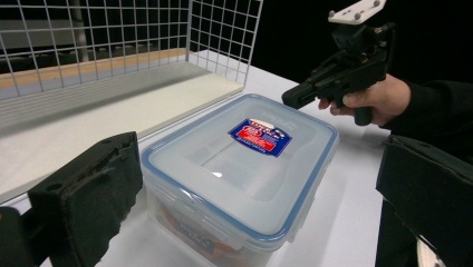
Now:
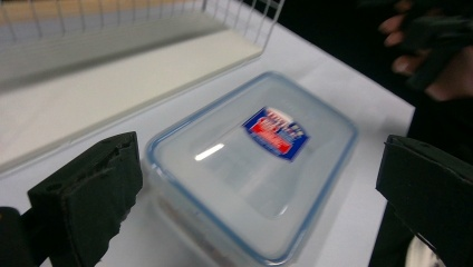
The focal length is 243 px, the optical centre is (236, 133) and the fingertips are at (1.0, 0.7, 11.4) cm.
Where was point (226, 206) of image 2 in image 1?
[219, 194]
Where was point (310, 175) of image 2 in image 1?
[297, 166]
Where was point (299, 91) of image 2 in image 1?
[277, 106]
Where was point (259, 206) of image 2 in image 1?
[251, 192]
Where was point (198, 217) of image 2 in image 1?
[194, 206]
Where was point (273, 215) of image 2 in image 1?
[266, 199]
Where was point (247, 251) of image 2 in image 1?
[244, 231]
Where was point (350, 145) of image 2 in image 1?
[332, 141]
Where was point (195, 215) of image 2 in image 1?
[191, 204]
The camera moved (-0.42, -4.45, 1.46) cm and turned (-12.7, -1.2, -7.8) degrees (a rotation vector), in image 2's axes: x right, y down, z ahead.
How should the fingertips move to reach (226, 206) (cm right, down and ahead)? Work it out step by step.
In image 1: (219, 194)
Lens distortion: small
With the camera's turn undone = (219, 194) rotated by (12.7, 1.2, 7.8) degrees = (220, 137)
Parallax in y = 137 - 206 = -69 px
Pixels from centre = 137 - 133 = 4 px
Depth = (focal length × move down - pixels from centre × move ahead) / parallax = (243 × (-4.45) - 4 × 1.46) / (-69) = (-1081.35 - 5.84) / (-69) = -1087.19 / (-69) = 15.8 cm
Right of the camera = (x - centre x) × depth / focal length = (226 - 236) × 15.8 / 243 = -0.7 cm
Down from the camera = (y - centre y) × depth / focal length = (206 - 133) × 15.8 / 243 = 4.7 cm
From the fingertips = (right, down, depth) - fingertips = (-0.7, 4.7, 15.8) - (1.0, 0.7, 11.4) = (-1.7, 4.0, 4.4) cm
Between the fingers? no
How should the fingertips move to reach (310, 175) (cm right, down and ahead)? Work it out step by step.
In image 1: (297, 166)
Lens distortion: small
With the camera's turn undone = (297, 166) rotated by (12.7, 1.2, 7.8) degrees = (300, 120)
Parallax in y = 120 - 175 = -55 px
Pixels from centre = 120 - 133 = -13 px
Depth = (focal length × move down - pixels from centre × move ahead) / parallax = (243 × (-4.45) - (-13) × 1.46) / (-55) = (-1081.35 - (-18.98)) / (-55) = -1062.37 / (-55) = 19.3 cm
Right of the camera = (x - centre x) × depth / focal length = (310 - 236) × 19.3 / 243 = 5.9 cm
Down from the camera = (y - centre y) × depth / focal length = (175 - 133) × 19.3 / 243 = 3.3 cm
From the fingertips = (right, down, depth) - fingertips = (5.9, 3.3, 19.3) - (1.0, 0.7, 11.4) = (4.9, 2.6, 7.9) cm
Between the fingers? no
